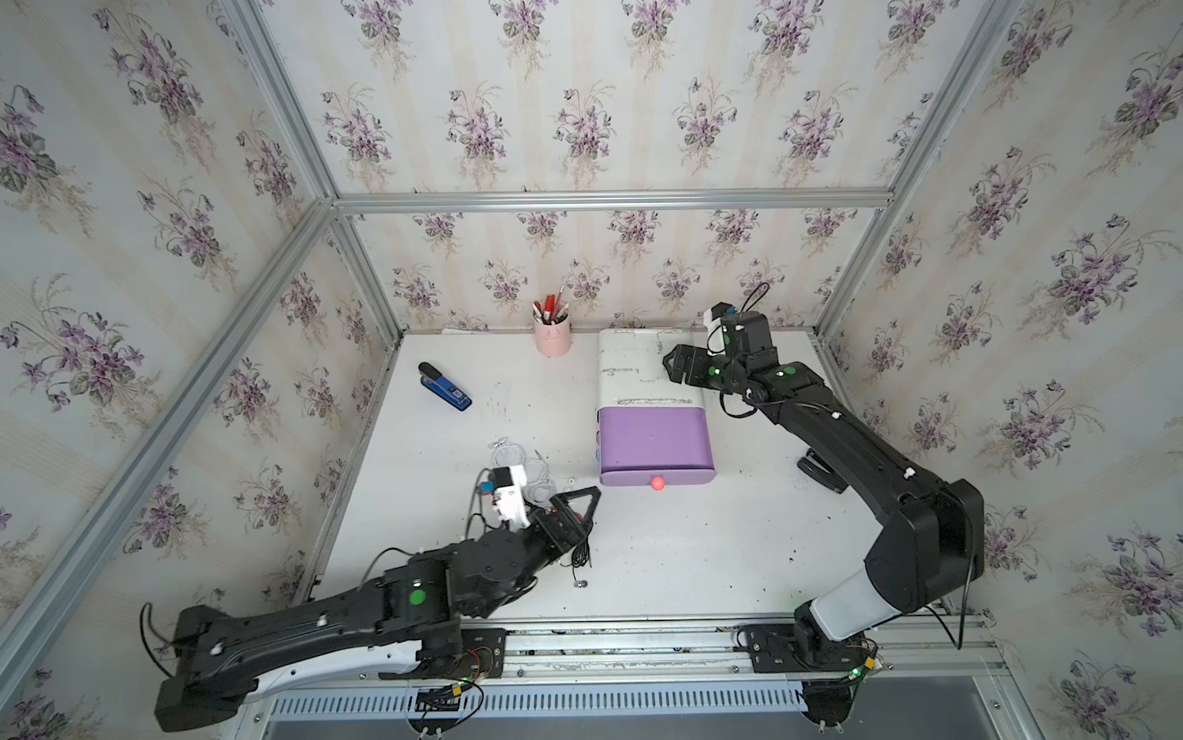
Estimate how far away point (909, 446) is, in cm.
96.2
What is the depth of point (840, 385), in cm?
117.3
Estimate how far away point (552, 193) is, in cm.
97.2
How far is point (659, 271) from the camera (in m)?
1.144
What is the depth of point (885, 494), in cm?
46.5
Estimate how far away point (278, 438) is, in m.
0.824
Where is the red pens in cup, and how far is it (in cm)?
(548, 311), 113.1 cm
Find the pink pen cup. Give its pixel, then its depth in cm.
(553, 338), 111.6 cm
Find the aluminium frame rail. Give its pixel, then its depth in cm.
(345, 203), 94.9 cm
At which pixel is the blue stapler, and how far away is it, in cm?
(432, 379), 107.1 cm
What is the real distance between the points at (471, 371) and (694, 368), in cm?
74.4
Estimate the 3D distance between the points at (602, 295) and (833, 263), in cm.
58.1
